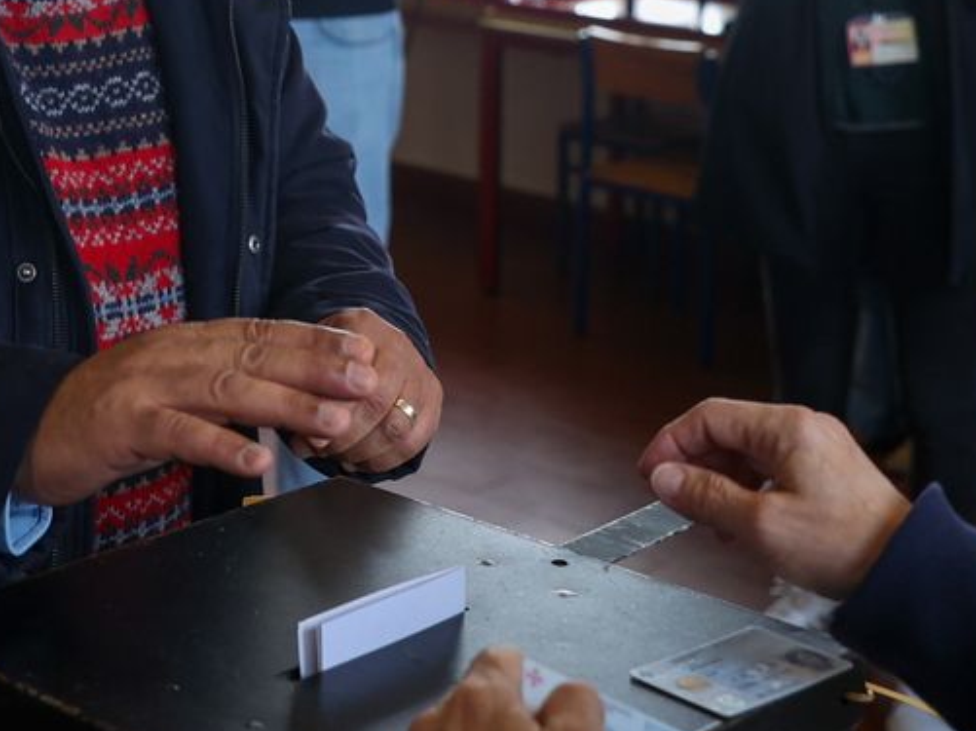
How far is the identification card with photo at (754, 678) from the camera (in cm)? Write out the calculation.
Opposite edges: (630, 678), (850, 663)
Actual span ≈ 10.2 cm
Span in pixels = √((850 - 630)² + (678 - 663)²) = 221 px
Focal length ≈ 2310 px
Depth = focal length × actual span / span in pixels = 2310 × 10.2 / 221 = 106.6 cm
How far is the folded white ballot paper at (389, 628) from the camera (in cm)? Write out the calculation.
Opposite edges: (296, 654), (466, 585)
Actual span ≈ 8.8 cm
Span in pixels = √((466 - 296)² + (654 - 585)²) = 183 px
Depth = focal length × actual span / span in pixels = 2310 × 8.8 / 183 = 111.1 cm
